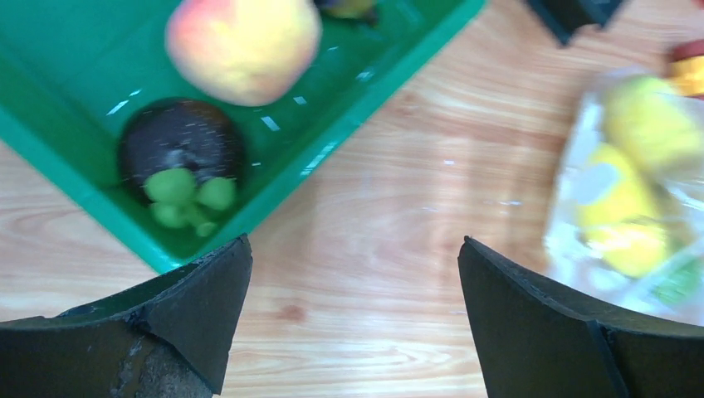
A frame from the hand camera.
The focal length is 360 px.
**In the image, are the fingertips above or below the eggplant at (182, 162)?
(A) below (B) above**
(A) below

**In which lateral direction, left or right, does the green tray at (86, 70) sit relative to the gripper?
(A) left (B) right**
(A) left

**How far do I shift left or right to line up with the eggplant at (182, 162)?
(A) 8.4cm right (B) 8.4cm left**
(B) 8.4cm left

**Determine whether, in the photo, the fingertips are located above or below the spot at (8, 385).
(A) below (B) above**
(B) above

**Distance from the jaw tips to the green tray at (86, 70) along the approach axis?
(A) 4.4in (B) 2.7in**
(A) 4.4in

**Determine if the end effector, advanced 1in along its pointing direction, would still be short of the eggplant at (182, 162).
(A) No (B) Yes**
(B) Yes

